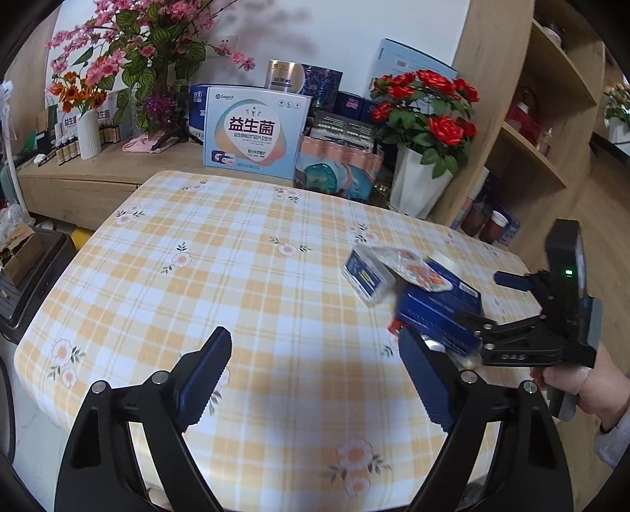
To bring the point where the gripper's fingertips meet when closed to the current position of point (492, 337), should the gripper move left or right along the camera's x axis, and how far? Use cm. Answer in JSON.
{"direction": "right", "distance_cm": 16.5}

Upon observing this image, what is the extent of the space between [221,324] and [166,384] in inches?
8.33

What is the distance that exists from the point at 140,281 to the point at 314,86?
64.0cm

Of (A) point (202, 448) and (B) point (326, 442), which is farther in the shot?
(B) point (326, 442)

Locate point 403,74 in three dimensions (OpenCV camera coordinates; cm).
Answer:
(22.5, -46.6, 43.9)

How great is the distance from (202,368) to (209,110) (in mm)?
653

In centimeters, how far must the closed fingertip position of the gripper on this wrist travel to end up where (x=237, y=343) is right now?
16.0

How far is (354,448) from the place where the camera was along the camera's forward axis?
19.2 cm

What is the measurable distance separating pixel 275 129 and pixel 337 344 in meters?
0.524

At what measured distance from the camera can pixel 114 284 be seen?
0.253 m

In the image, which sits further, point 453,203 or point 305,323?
point 453,203

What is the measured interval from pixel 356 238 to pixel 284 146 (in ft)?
1.059

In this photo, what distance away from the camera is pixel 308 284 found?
1.127 ft

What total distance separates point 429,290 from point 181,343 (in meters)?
0.316

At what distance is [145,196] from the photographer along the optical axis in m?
0.408

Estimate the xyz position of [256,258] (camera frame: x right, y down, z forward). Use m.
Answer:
(-0.085, -0.005, 0.358)

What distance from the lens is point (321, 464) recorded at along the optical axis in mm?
174

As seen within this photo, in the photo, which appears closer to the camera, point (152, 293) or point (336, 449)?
point (336, 449)

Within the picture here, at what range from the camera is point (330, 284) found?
35.4cm

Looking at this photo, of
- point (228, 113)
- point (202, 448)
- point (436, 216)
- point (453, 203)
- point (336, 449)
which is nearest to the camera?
point (202, 448)

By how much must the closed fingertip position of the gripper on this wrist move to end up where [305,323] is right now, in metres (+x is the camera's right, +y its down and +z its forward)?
(-0.010, 0.042, 0.166)

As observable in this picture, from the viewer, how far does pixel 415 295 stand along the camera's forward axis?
283 millimetres

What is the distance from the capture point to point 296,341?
0.275 metres

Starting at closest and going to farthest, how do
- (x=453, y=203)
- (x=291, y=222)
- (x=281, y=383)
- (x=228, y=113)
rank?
(x=281, y=383)
(x=291, y=222)
(x=228, y=113)
(x=453, y=203)

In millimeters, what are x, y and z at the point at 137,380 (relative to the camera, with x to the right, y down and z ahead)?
(-187, 126, 184)

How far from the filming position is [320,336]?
286mm

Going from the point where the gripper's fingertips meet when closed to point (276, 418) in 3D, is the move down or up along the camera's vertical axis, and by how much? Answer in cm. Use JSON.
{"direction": "down", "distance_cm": 12.1}
